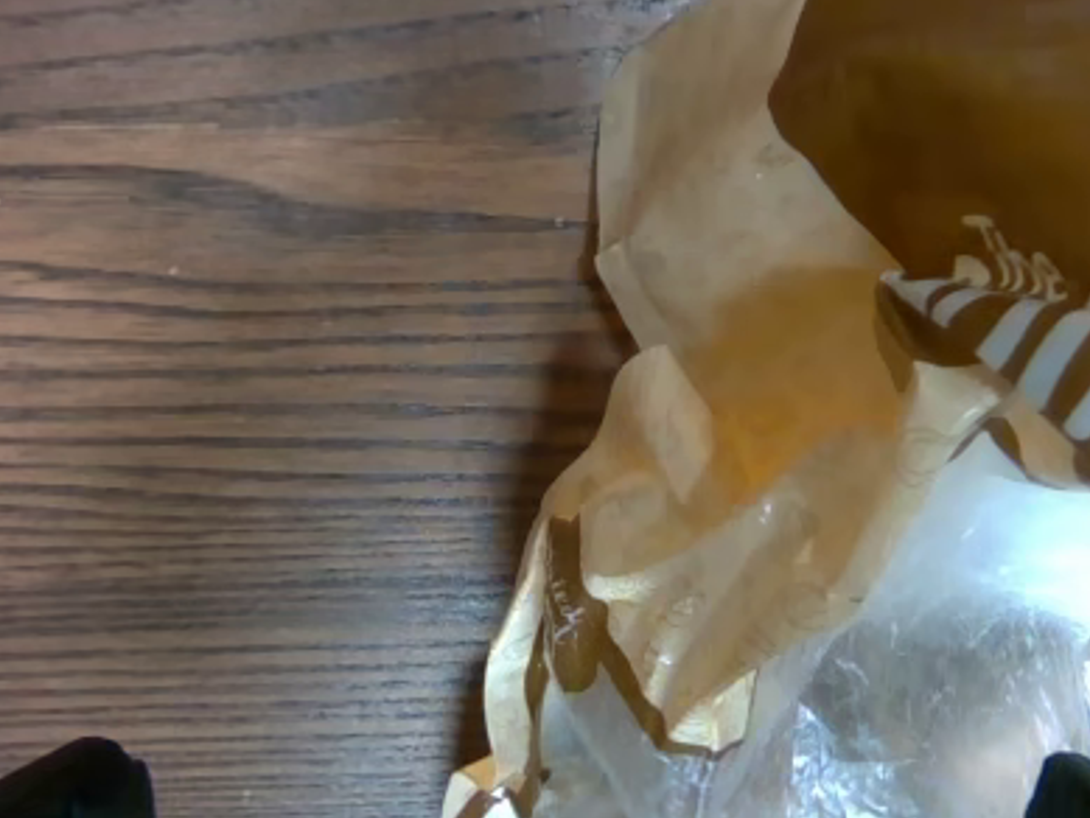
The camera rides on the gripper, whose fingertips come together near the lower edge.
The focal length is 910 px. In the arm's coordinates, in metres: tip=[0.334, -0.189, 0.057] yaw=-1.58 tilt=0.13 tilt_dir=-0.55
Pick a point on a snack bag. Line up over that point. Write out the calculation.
Snack bag: at (903, 133)
Going straight down, the gripper lands at: (555, 616)
Offset right in the picture ≈ 0.030 m
Offset up in the picture ≈ 0.066 m
Picture right, in the arm's axes = (cos(yaw), sin(yaw)) = (cos(-1.58), sin(-1.58)) = (-0.009, -1.000)
Picture up, in the arm's axes = (-sin(yaw), cos(yaw)) = (1.000, -0.009)
Move = offset right · picture right + offset up · picture up = 0.030 · (-0.009, -1.000) + 0.066 · (1.000, -0.009) = (0.066, -0.031) m
Target = tip + move = (0.334, -0.189) + (0.066, -0.031) = (0.400, -0.220) m
Length of the move = √(0.066² + (-0.031)²) = 0.073 m
Already lined up (within 0.02 m)? 0.073 ≥ 0.02, so no
